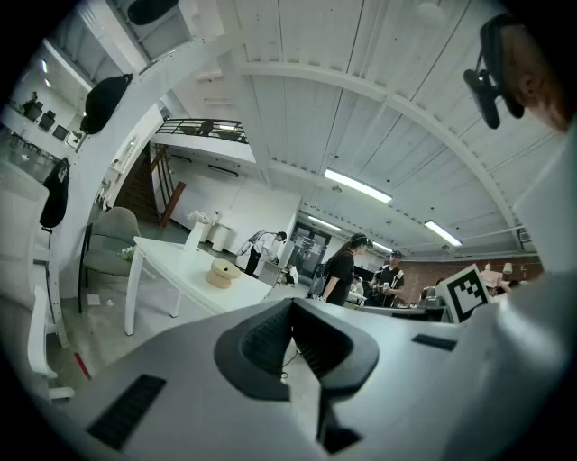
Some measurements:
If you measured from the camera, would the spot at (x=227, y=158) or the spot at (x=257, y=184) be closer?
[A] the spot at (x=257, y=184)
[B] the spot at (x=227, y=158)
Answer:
B
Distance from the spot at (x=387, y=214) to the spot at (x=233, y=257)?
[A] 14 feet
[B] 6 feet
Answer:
A
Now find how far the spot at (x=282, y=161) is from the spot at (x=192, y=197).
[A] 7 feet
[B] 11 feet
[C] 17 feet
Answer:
B
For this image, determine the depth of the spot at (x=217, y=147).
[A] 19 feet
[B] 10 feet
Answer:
B
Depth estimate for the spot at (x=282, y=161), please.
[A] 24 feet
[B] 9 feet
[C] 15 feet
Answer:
B
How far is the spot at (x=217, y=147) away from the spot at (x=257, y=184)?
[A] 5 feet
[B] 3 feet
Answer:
A
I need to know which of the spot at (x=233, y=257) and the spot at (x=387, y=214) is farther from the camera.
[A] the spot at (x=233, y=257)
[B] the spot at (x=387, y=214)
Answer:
A
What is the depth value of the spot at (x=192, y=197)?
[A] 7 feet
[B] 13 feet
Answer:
B
